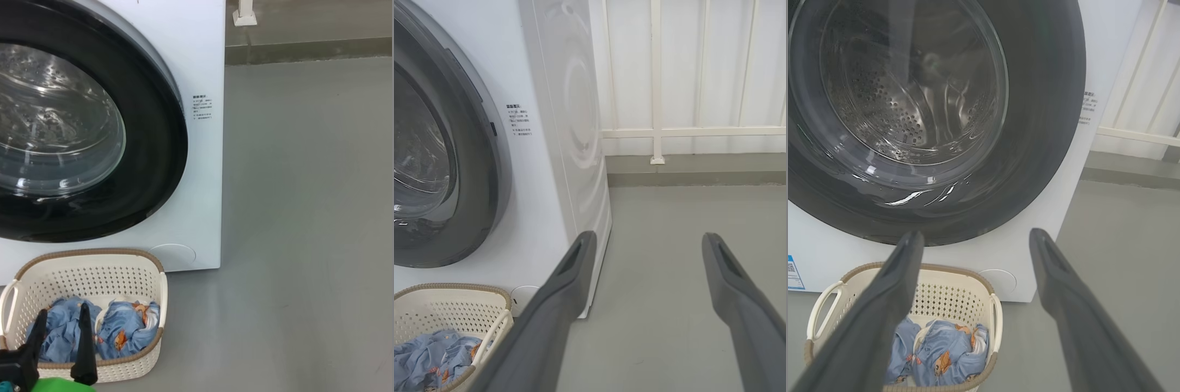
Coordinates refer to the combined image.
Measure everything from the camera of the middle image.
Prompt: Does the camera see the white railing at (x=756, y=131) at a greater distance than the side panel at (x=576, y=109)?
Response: Yep.

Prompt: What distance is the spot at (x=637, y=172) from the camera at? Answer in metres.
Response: 1.222 m.

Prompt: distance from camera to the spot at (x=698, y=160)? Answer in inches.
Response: 49.5 in.

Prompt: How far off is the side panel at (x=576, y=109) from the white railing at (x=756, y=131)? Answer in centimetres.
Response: 90.9 cm.

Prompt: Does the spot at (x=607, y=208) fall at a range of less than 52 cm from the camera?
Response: Nope.

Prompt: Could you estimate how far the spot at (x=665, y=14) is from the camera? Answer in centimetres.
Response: 102.6 cm.

